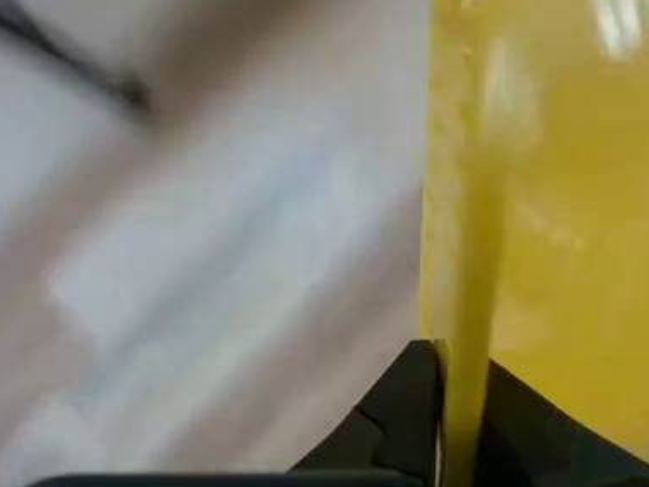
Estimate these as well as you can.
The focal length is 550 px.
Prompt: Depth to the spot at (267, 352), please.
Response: 27.6 centimeters

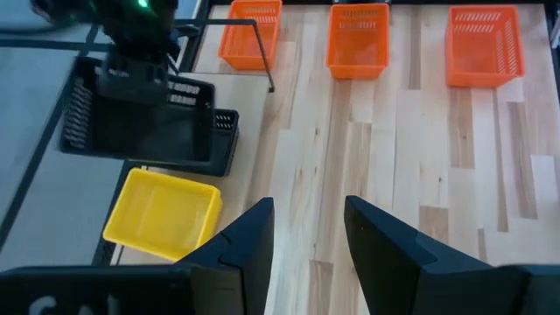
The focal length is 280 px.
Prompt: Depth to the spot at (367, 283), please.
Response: 8.5 centimeters

